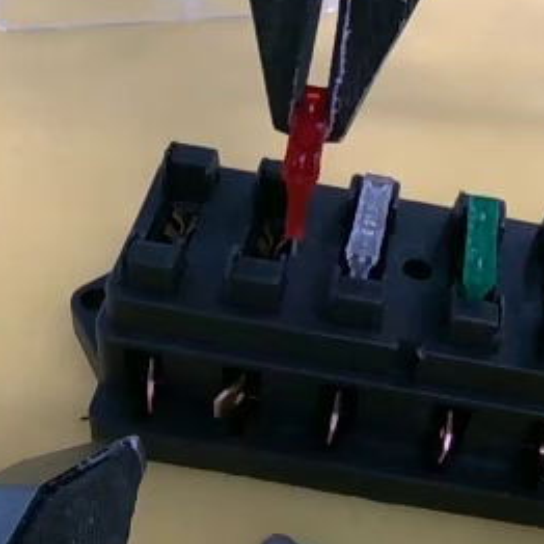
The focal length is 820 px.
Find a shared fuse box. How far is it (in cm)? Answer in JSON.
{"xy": [466, 358], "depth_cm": 12.0}
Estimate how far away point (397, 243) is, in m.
0.136
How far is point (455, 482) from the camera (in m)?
0.130
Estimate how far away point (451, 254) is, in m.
0.133
